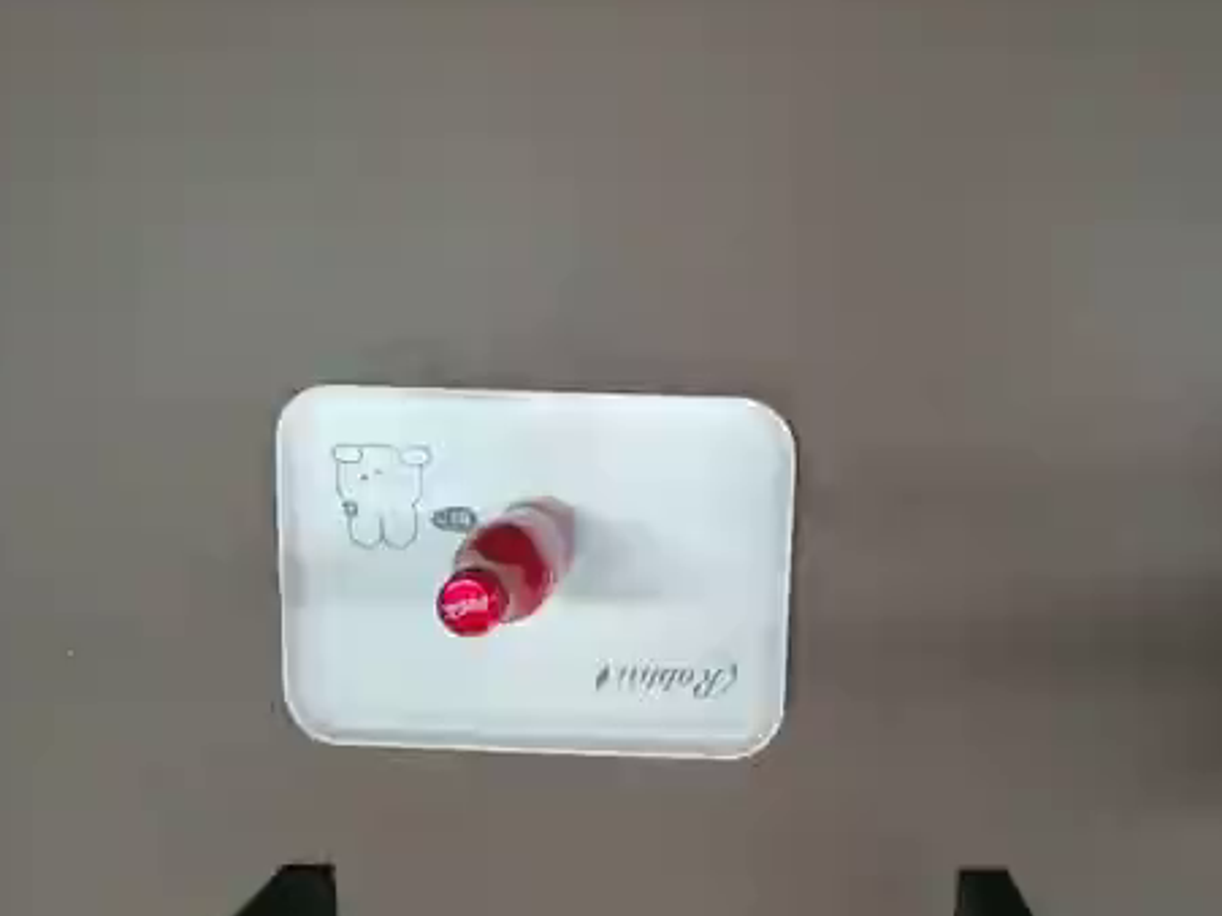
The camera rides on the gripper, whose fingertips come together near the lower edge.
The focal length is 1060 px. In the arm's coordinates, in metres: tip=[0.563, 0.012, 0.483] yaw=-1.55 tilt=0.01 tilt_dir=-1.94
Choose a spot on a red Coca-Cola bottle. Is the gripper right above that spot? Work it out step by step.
Red Coca-Cola bottle: at (508, 567)
Spot straight below the gripper: (705, 524)
Error right in the picture ≈ -0.090 m
Error up in the picture ≈ -0.004 m
Picture right, in the arm's axes = (cos(yaw), sin(yaw)) = (cos(-1.55), sin(-1.55)) = (0.021, -1.000)
Picture up, in the arm's axes = (-sin(yaw), cos(yaw)) = (1.000, 0.021)
Move = error right * picture right + error up * picture up = -0.090 * (0.021, -1.000) + (-0.004) * (1.000, 0.021) = (-0.006, 0.090) m
New position = tip + move = (0.563, 0.012) + (-0.006, 0.090) = (0.557, 0.102) m
Distance to move = sqrt((-0.006)^2 + 0.090^2) = 0.090 m
Lined up (within 0.02 m)? 0.090 >= 0.02, so no
